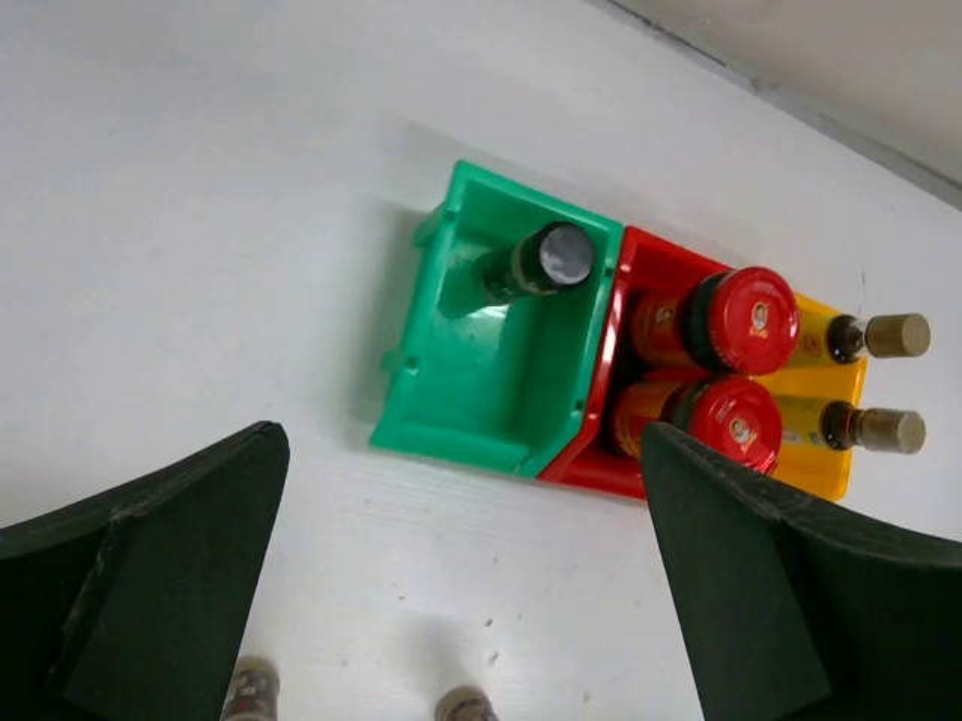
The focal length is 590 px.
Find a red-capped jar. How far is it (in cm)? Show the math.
Location: (729, 323)
Edges: (713, 275), (713, 371)
Span in the image = 371 - 275 = 96 px
Real span ≈ 5.8 cm
Distance from the camera = focal length · real span / span in the image = 590 · 5.8 / 96 = 35.6 cm
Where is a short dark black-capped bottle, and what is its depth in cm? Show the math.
Location: (552, 262)
Edges: (531, 235), (544, 293)
Span in the image = √((544 - 531)² + (293 - 235)²) = 59 px
Real span ≈ 3.5 cm
Distance from the camera = focal length · real span / span in the image = 590 · 3.5 / 59 = 35.0 cm
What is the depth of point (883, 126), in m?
0.580
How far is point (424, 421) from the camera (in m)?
0.412
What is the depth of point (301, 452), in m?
0.390
